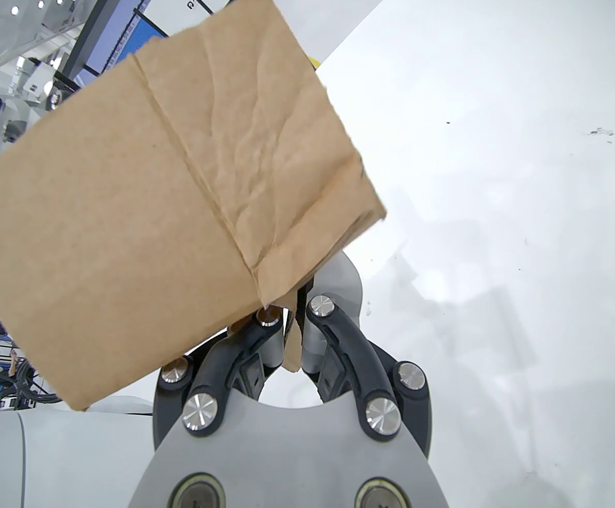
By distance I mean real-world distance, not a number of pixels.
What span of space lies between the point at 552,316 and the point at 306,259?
0.18m

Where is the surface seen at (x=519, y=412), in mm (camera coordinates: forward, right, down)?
(152, 132, 100)

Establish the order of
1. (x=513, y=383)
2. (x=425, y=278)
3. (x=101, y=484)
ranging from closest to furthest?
(x=513, y=383)
(x=425, y=278)
(x=101, y=484)

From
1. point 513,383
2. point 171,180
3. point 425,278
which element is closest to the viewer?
point 171,180

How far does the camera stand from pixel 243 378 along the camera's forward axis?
7.5cm

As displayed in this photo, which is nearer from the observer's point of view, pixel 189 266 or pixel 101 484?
pixel 189 266

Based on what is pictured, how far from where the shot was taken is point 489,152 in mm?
206

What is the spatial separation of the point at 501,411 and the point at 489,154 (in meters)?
0.19

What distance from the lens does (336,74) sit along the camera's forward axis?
37.7 cm

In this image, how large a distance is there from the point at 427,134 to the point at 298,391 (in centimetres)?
29.4

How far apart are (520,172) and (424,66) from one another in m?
0.18

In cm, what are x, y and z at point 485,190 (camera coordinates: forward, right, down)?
(20.0, 14.5, -5.2)

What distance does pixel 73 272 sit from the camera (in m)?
0.07

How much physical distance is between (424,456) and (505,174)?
0.22 m

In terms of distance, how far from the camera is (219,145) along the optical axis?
6.8cm

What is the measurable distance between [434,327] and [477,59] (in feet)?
0.88

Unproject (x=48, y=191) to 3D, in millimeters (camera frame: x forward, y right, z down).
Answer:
(65, -75, -18)

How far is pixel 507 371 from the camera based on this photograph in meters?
0.16

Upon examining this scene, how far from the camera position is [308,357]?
0.308 feet

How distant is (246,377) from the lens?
7.7 centimetres

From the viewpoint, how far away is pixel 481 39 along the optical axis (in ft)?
0.77

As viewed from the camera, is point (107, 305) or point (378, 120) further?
point (378, 120)
